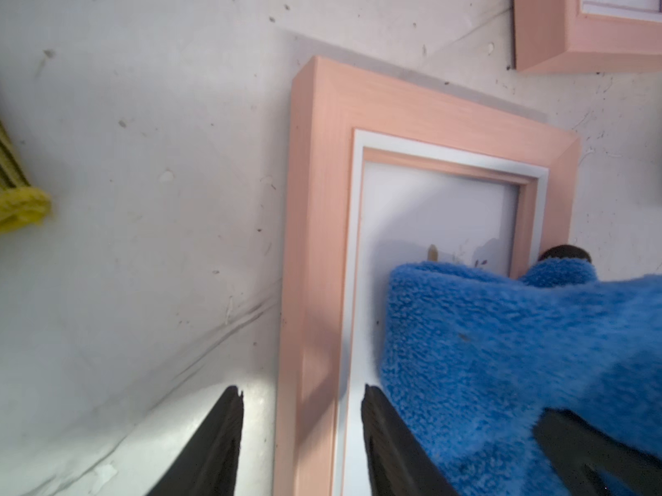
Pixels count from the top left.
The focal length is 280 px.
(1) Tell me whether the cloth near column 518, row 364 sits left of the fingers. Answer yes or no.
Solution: No.
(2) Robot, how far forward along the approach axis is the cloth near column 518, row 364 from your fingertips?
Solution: 0.6 centimeters.
